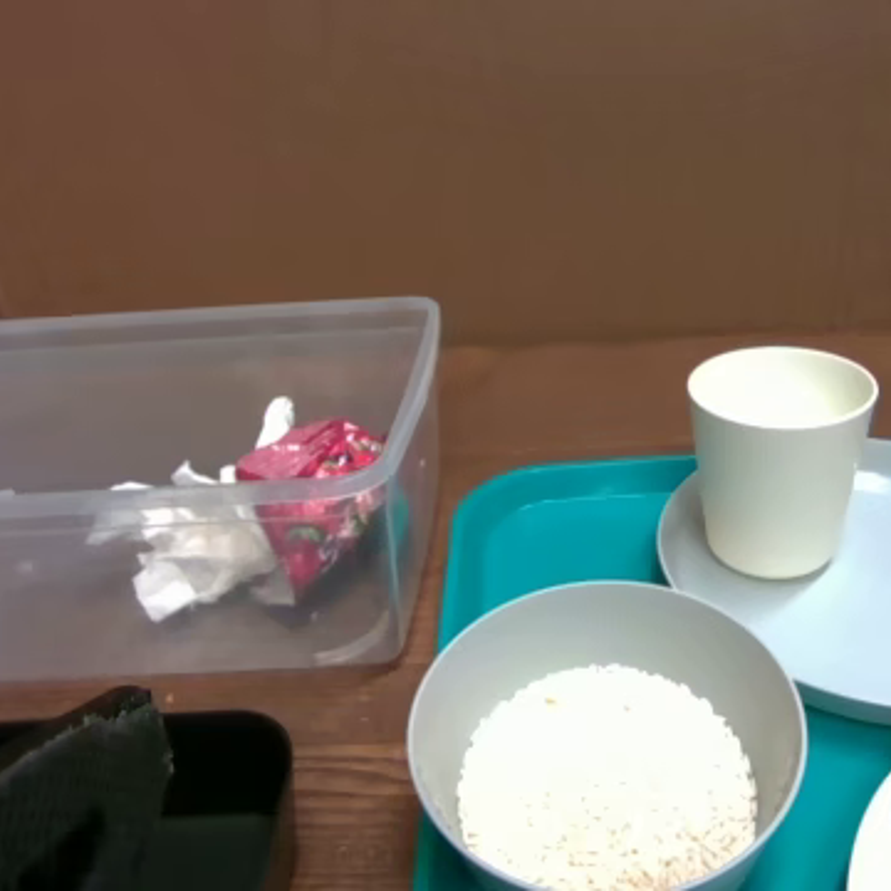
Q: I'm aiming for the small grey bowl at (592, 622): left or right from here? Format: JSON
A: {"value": "right"}
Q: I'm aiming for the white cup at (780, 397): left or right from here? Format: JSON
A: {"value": "right"}
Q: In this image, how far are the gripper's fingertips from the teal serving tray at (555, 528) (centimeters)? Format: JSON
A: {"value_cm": 31.2}
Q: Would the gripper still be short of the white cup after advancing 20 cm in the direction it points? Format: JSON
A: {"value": true}
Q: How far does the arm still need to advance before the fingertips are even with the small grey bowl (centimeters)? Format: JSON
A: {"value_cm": 17.0}
